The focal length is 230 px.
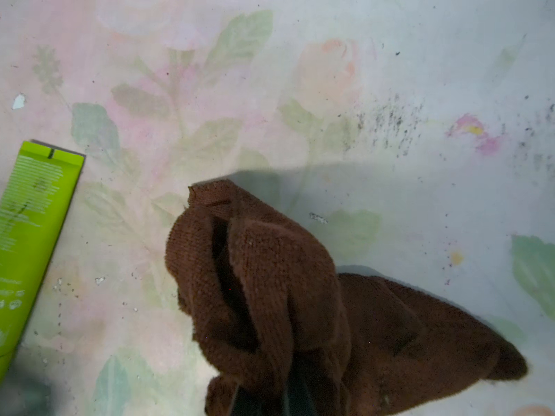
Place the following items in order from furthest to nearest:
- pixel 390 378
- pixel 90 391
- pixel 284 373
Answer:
1. pixel 90 391
2. pixel 390 378
3. pixel 284 373

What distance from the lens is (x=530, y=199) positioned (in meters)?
0.144

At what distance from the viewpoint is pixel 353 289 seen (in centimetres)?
13.8

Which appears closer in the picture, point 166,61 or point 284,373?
point 284,373

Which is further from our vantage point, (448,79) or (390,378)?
(448,79)

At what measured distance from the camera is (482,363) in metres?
0.126

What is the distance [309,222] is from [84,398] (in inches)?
7.36

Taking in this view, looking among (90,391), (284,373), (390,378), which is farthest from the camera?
(90,391)

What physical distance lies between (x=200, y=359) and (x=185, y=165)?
119 mm

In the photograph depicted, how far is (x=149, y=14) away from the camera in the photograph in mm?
167

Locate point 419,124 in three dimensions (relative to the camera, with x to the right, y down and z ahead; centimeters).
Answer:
(8.7, -4.7, 15.1)

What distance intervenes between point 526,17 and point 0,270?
14.17 inches

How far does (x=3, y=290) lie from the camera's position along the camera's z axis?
140mm

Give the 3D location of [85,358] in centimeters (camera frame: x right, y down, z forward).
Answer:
(-13.1, 9.6, 14.8)

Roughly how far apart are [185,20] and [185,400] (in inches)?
9.46

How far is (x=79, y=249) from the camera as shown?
15.5 cm

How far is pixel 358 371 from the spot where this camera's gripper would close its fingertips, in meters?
0.066

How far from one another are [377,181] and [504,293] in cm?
9.1

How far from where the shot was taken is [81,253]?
0.507ft

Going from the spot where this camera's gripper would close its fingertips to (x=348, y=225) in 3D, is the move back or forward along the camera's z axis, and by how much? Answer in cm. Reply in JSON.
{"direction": "forward", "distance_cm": 5.4}

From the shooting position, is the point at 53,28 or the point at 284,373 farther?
the point at 53,28

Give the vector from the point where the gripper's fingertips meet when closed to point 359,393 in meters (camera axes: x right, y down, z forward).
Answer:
(0.049, 0.039, 0.031)

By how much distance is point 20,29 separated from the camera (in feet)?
0.567

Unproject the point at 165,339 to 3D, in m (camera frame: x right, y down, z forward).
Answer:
(-0.073, 0.081, 0.147)

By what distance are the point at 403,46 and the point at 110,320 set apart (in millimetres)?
254

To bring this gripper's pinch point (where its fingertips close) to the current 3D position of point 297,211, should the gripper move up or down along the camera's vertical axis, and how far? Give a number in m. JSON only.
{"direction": "up", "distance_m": 0.050}

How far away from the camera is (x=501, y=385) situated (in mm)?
136
